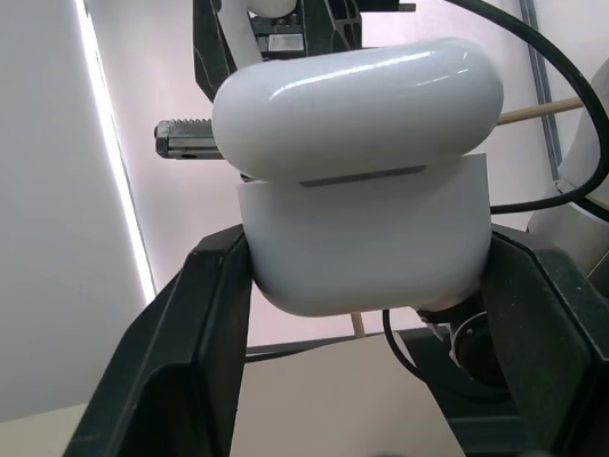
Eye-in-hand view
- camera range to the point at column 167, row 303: 6.9cm
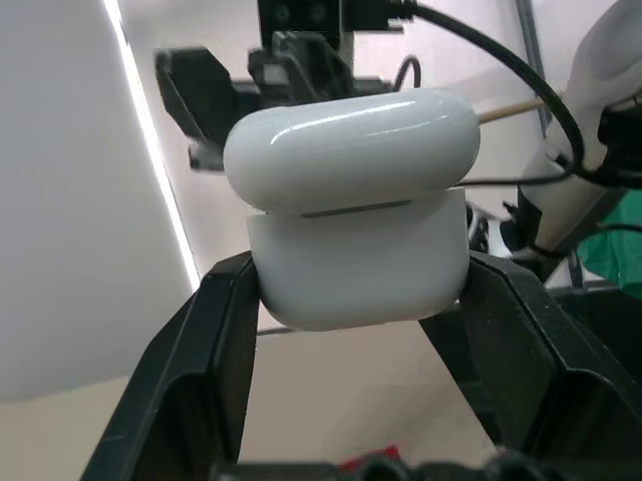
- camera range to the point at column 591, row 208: 28.3cm
